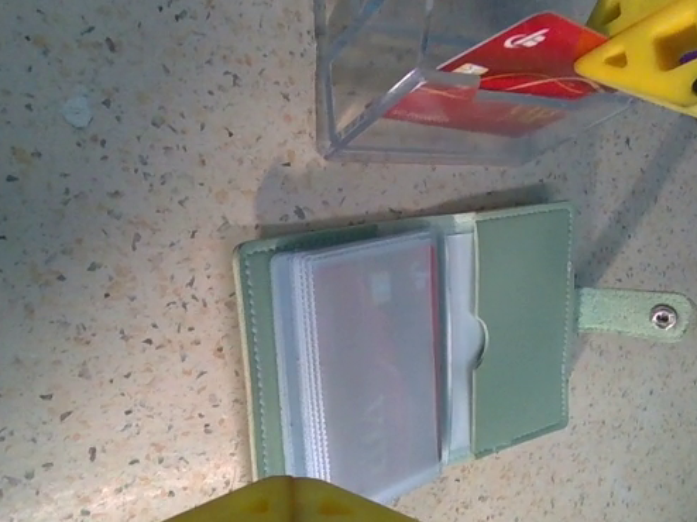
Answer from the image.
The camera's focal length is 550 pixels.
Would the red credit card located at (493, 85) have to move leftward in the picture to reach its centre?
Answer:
yes
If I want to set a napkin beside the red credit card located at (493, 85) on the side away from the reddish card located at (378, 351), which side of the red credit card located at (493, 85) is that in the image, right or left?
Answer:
right
